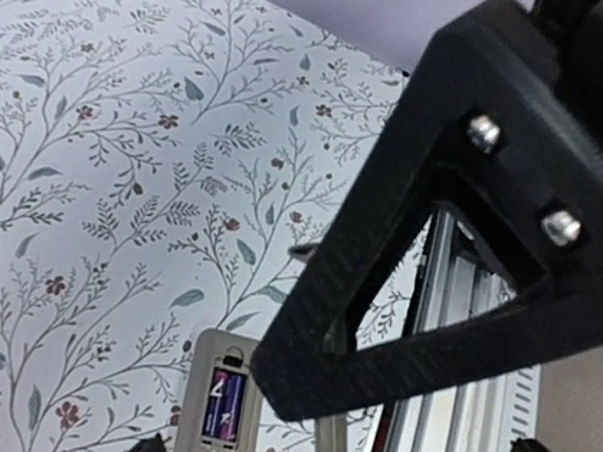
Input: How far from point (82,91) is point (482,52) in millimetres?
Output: 409
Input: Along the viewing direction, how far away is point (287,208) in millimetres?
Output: 411
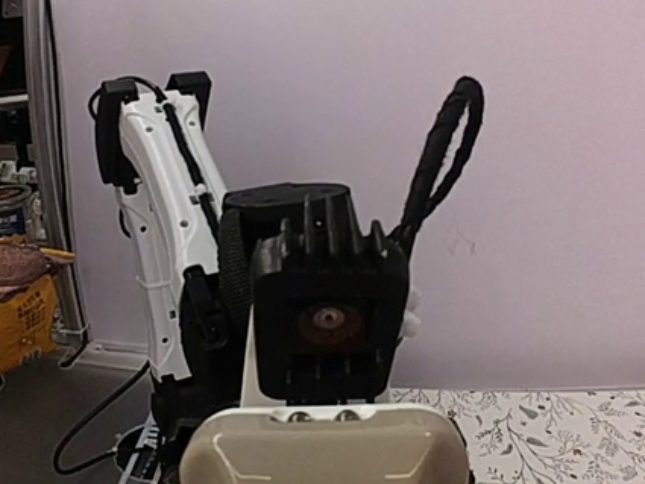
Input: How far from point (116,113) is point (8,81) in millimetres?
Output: 522
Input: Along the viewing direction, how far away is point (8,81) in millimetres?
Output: 731
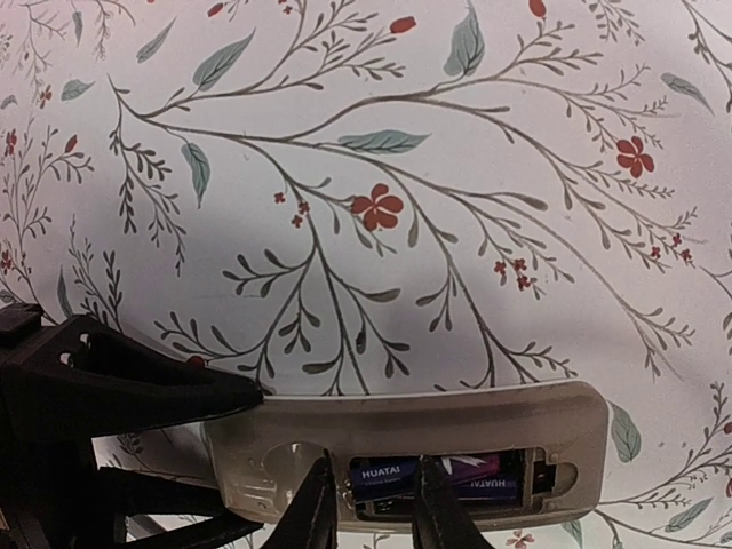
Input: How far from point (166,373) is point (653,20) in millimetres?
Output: 220
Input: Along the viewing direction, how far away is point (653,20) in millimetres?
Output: 97
